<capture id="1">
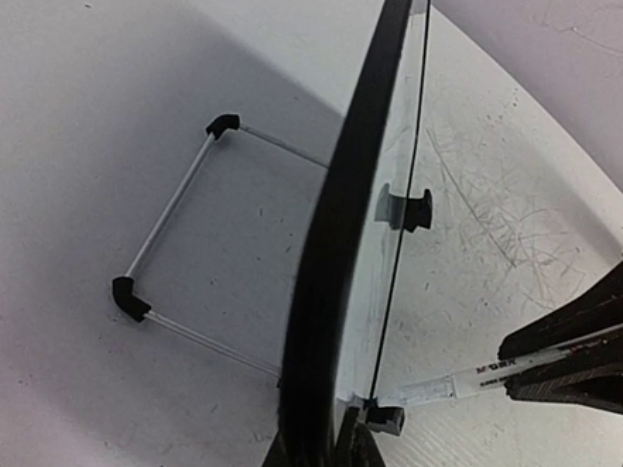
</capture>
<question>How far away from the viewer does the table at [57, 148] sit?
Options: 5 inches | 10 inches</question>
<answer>10 inches</answer>
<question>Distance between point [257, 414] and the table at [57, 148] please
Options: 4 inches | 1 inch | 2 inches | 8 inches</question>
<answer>8 inches</answer>
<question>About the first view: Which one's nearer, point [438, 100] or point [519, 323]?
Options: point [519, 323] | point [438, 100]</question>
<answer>point [519, 323]</answer>
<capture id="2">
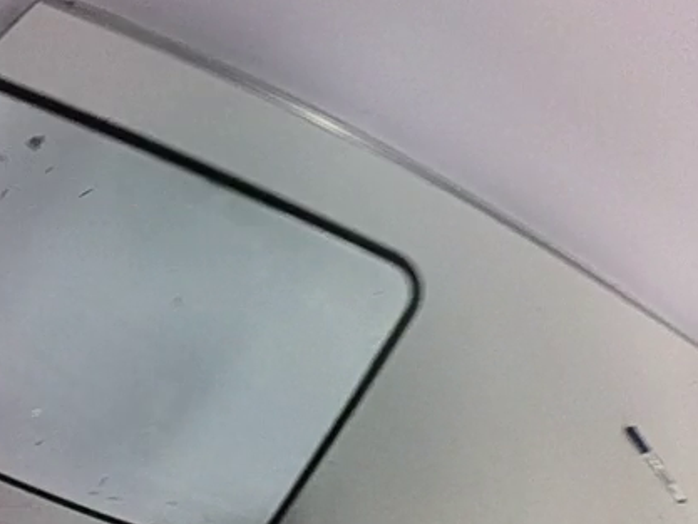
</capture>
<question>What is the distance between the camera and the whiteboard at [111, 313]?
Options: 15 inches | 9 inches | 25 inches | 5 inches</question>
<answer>9 inches</answer>
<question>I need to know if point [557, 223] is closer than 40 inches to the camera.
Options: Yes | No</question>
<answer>Yes</answer>
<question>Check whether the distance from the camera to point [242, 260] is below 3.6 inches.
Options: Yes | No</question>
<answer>No</answer>
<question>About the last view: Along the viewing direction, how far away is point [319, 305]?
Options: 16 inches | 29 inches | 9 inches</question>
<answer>9 inches</answer>
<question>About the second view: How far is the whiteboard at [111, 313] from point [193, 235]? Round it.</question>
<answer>2 inches</answer>
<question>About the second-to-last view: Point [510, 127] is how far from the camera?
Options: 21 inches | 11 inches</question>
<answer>21 inches</answer>
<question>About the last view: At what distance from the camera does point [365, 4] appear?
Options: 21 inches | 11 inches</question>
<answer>21 inches</answer>
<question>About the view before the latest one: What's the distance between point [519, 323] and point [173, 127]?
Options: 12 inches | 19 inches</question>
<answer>12 inches</answer>
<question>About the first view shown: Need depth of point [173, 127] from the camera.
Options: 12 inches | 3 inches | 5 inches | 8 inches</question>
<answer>12 inches</answer>
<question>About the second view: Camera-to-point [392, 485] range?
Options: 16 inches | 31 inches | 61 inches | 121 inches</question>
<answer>16 inches</answer>
